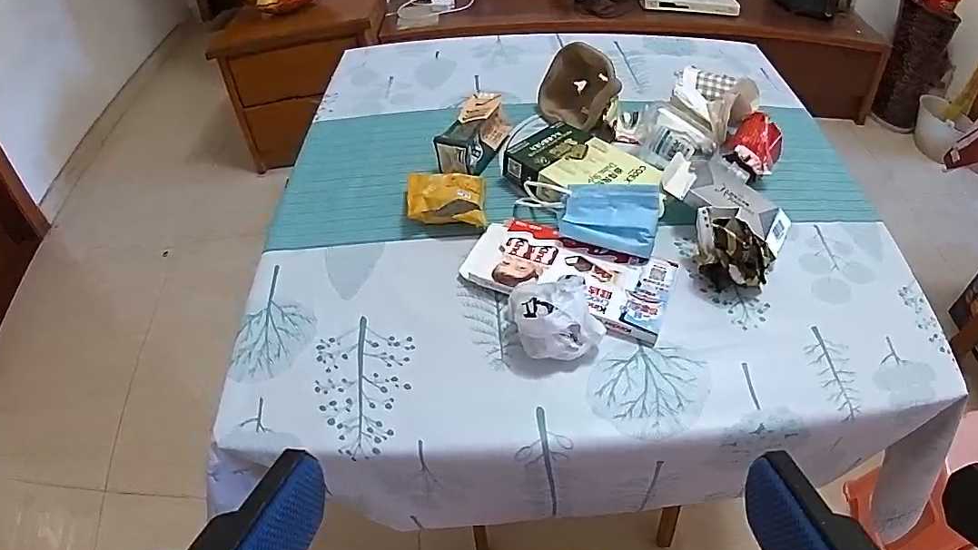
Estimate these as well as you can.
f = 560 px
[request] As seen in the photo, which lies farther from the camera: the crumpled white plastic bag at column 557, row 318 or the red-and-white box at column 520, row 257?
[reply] That would be the red-and-white box.
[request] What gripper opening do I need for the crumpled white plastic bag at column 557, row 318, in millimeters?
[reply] Probably around 57 mm.
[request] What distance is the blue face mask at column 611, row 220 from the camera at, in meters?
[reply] Maybe 0.478 m.
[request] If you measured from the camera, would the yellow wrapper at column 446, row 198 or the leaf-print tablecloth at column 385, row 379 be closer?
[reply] The leaf-print tablecloth is closest.
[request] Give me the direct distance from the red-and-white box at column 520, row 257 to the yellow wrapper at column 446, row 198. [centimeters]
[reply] About 9.3 cm, straight-line.
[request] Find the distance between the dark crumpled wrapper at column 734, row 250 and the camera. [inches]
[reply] That's 17.3 in.
